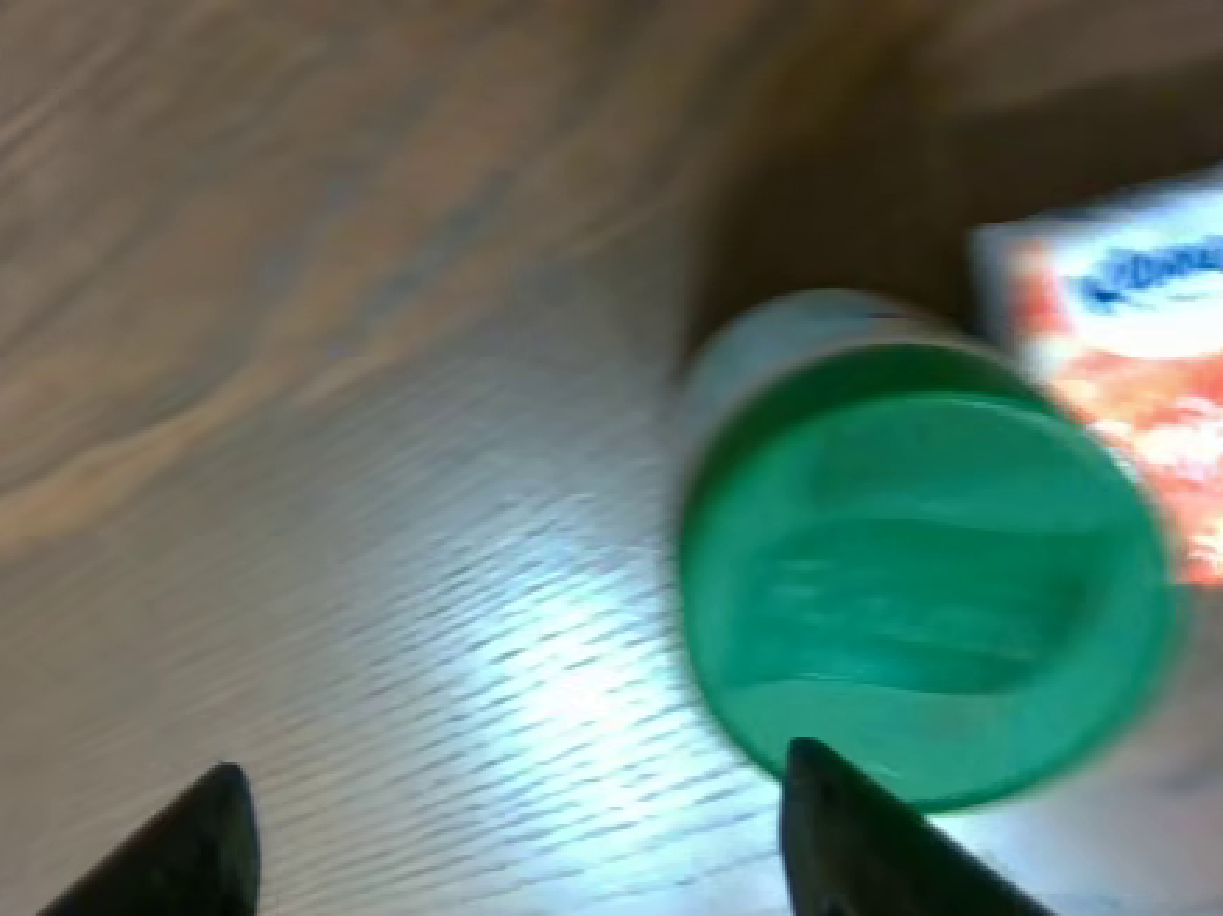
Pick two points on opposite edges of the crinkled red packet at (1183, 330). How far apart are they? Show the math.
Real span ≈ 7.6 cm
Edges: (1164, 186), (1218, 582)
Apparent span = √((1218 − 1164)² + (582 − 186)²) = 400 px
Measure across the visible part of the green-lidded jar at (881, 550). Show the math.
Real span ≈ 6.0 cm
Edges: (679, 550), (1168, 550)
Apparent span = 1168 − 679 = 489 px
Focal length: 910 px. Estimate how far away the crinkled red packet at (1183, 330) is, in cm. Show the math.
Distance from the camera = focal length × real span ÷ apparent span = 910 × 7.6 ÷ 400 = 17.3 cm
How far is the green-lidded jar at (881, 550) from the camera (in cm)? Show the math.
Distance from the camera = focal length × real span ÷ apparent span = 910 × 6.0 ÷ 489 = 11.2 cm
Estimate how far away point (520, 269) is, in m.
0.198
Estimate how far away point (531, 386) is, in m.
0.207
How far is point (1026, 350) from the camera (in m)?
0.168
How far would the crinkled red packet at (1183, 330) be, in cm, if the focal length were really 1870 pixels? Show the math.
Distance from the camera = focal length × real span ÷ apparent span = 1870 × 7.6 ÷ 400 = 35.5 cm
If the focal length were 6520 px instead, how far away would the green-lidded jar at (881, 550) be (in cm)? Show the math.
Distance from the camera = focal length × real span ÷ apparent span = 6520 × 6.0 ÷ 489 = 80.0 cm
